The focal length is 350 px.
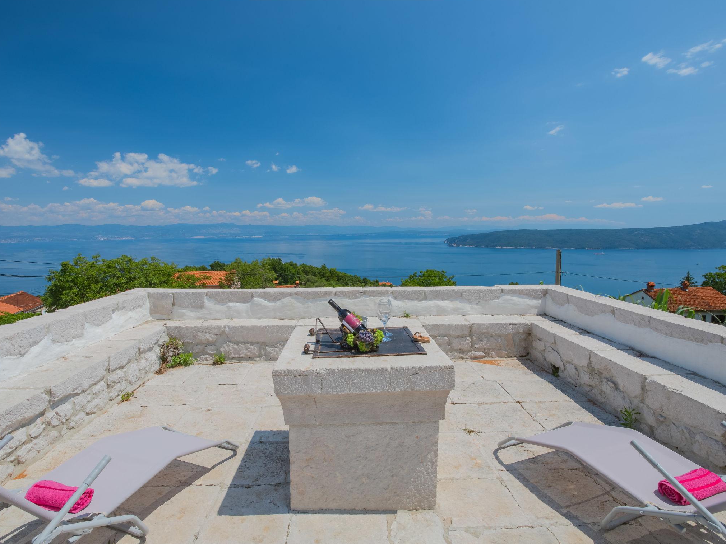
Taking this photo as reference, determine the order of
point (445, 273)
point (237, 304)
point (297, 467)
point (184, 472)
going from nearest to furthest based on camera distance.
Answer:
point (297, 467) → point (184, 472) → point (237, 304) → point (445, 273)

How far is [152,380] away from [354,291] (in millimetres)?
2461

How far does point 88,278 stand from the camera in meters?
15.2

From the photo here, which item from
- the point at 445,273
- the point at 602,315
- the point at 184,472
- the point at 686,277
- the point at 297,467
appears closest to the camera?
the point at 297,467

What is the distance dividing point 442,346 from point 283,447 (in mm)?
2402

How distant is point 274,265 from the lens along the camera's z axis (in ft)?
119

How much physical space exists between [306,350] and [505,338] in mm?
3207

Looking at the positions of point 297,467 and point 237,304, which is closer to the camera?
point 297,467

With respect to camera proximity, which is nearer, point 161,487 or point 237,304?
point 161,487

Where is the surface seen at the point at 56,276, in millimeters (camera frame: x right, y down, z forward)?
(-13870, 243, 15987)

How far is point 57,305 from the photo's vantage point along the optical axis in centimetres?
1622

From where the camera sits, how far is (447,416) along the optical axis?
299 cm

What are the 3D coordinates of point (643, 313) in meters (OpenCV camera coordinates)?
(2.58, 0.38, 3.26)

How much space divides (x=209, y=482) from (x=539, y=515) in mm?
1939

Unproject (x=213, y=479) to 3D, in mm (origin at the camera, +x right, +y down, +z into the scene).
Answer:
(-947, 1319, 2244)

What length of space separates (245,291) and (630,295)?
15.7 feet

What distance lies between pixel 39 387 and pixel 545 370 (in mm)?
4635

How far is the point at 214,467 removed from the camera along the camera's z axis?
2367 millimetres

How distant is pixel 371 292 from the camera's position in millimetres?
4575

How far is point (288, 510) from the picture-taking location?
1943mm

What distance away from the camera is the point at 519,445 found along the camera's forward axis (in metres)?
2.60

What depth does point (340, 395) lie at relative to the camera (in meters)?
1.77

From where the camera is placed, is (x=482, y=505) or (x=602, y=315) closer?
(x=482, y=505)
